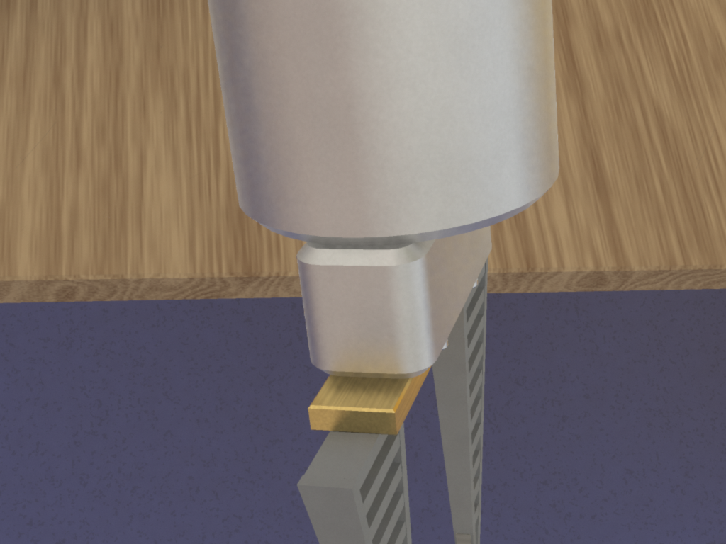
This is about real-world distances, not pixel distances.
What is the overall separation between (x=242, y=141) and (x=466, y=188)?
0.161ft

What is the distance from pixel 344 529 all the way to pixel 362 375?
1.35 inches

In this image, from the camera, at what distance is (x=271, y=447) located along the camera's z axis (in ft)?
4.511

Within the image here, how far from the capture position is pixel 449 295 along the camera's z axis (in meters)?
0.265

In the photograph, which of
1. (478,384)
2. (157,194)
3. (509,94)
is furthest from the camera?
(157,194)

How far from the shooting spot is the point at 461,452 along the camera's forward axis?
0.337 m

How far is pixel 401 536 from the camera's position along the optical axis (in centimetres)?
26.8

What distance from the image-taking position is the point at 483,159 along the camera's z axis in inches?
9.46

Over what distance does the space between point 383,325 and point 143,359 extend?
1186 millimetres

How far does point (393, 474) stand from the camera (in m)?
0.260

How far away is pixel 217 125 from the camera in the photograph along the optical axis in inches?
27.49

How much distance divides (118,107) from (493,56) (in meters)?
0.491

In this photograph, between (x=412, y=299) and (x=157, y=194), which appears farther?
(x=157, y=194)

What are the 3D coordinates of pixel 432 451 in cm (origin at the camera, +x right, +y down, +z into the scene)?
(8.1, 20.9, 140.4)

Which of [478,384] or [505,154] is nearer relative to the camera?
[505,154]

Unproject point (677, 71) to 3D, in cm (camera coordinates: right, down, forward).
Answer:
(20.2, -12.9, 77.4)

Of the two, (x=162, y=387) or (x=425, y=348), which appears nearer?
(x=425, y=348)

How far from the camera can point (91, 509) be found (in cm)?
130.9

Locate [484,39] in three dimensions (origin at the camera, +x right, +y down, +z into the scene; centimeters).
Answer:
(2.3, -4.5, 23.2)

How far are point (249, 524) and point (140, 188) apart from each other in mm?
734

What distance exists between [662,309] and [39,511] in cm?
80.2

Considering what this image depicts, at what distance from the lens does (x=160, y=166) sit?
67.9cm

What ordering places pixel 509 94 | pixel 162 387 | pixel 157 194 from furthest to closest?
pixel 162 387 → pixel 157 194 → pixel 509 94
